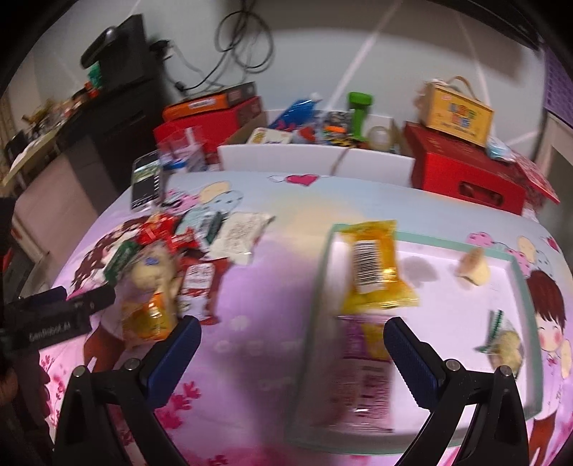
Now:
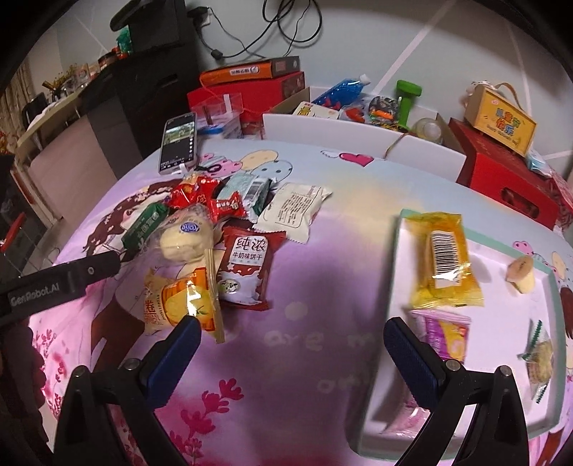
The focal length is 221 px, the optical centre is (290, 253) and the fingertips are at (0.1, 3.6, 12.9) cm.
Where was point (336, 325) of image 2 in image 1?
[274, 333]
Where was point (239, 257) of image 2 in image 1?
[191, 282]
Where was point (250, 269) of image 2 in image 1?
[200, 291]
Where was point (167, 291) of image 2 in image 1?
[136, 314]
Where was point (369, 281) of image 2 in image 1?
[304, 293]
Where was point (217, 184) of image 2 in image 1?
[174, 220]
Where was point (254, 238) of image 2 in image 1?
[203, 265]
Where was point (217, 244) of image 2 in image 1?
[178, 272]
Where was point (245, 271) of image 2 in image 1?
[196, 293]
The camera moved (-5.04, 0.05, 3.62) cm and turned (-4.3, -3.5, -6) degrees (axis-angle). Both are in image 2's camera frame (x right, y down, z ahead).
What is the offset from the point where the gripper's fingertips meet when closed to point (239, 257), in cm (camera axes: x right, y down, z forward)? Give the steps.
In image 1: (191, 282)
Lens distortion: too large to triangulate
Depth by eye ≈ 19.7 cm
Right of the camera = (x − centre x) × depth / focal length = (239 − 290) × 19.7 / 221 = -4.5 cm
Down from the camera = (y − centre y) × depth / focal length = (257 − 253) × 19.7 / 221 = 0.4 cm
Offset = (right, down, depth) − fingertips = (-4.5, 0.4, 19.7) − (0.1, 3.6, 12.9) = (-4.6, -3.2, 6.8) cm
If I closed now, would that point be between the fingertips? no
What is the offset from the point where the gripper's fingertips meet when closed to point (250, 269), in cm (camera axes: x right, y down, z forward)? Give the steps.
In image 1: (200, 291)
Lens distortion: too large to triangulate
Depth by eye ≈ 18.9 cm
Right of the camera = (x − centre x) × depth / focal length = (250 − 290) × 18.9 / 221 = -3.4 cm
Down from the camera = (y − centre y) × depth / focal length = (269 − 253) × 18.9 / 221 = 1.4 cm
Offset = (right, down, depth) − fingertips = (-3.4, 1.4, 18.9) − (0.1, 3.6, 12.9) = (-3.5, -2.2, 6.0) cm
If I closed now, would that point be between the fingertips? no
